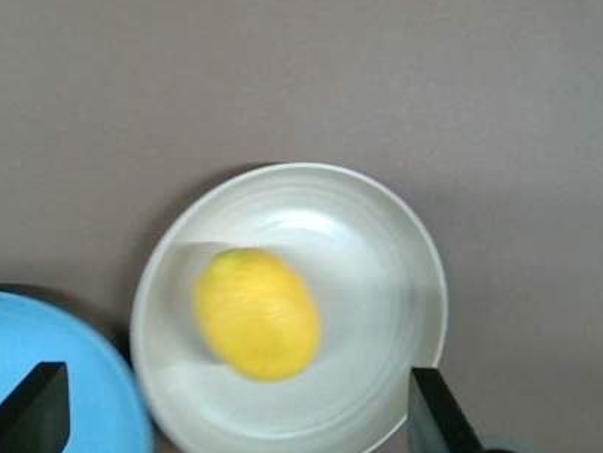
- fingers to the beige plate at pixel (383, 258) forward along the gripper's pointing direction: 20.8 centimeters
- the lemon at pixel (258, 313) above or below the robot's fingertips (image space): above
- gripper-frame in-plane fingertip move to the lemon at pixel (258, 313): 0.1 centimeters to the right; 2.2 centimeters down
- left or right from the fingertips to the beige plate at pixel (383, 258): right
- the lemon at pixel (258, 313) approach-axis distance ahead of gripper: 13.9 centimeters
